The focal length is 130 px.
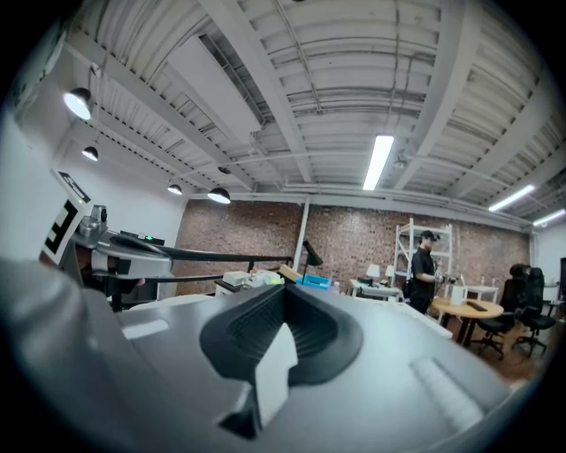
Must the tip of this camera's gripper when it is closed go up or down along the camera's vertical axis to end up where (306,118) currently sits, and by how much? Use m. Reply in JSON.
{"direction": "up", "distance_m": 1.551}

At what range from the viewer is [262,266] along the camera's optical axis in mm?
3286

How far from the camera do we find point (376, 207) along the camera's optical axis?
2691mm

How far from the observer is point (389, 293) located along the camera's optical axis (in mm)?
1585

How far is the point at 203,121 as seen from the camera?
185.1 cm

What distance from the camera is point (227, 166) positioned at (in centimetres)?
287.2

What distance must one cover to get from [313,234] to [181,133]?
3433 millimetres

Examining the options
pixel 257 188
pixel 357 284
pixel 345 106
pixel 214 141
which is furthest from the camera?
pixel 257 188

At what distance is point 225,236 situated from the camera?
4.01m

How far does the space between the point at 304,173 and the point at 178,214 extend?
18.955 ft

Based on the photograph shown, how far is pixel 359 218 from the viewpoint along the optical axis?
2.79 m

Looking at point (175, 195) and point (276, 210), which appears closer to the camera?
point (276, 210)

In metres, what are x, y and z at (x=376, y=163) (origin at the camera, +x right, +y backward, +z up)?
(1.176, -1.420, 0.739)

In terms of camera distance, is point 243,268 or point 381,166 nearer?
point 381,166

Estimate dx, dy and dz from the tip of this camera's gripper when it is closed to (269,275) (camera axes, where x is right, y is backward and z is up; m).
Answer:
(-0.106, -0.853, -0.361)

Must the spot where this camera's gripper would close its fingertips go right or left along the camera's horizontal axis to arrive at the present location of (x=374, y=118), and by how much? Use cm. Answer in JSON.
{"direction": "right", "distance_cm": 122.4}

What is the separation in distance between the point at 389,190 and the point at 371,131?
49.69 inches

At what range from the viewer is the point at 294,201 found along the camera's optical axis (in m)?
3.45

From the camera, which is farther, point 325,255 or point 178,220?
point 178,220

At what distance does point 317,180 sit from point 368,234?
1786 mm

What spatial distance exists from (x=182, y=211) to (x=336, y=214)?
6.35 m

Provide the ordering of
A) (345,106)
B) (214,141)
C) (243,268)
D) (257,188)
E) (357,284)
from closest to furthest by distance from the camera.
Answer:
(345,106), (357,284), (214,141), (243,268), (257,188)

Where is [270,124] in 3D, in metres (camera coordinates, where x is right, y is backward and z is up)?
(-0.226, -1.852, 1.554)

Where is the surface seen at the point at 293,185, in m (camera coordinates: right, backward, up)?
(0.207, -3.015, 0.829)

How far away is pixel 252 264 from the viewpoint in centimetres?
168.8

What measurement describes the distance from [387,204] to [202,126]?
13.929 feet

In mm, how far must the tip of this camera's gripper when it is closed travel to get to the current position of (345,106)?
2105
